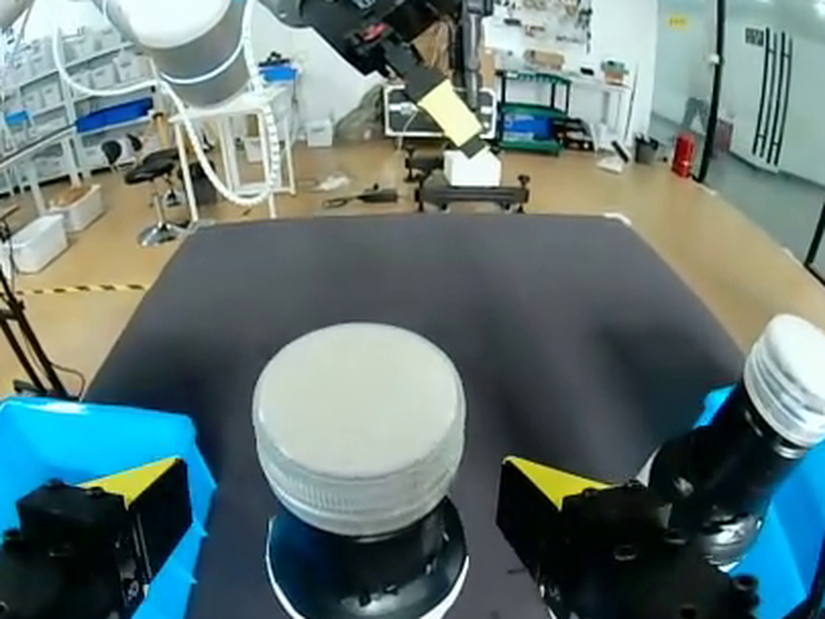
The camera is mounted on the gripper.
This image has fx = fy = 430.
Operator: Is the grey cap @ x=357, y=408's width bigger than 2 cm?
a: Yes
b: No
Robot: a
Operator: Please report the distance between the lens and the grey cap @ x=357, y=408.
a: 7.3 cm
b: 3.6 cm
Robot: a
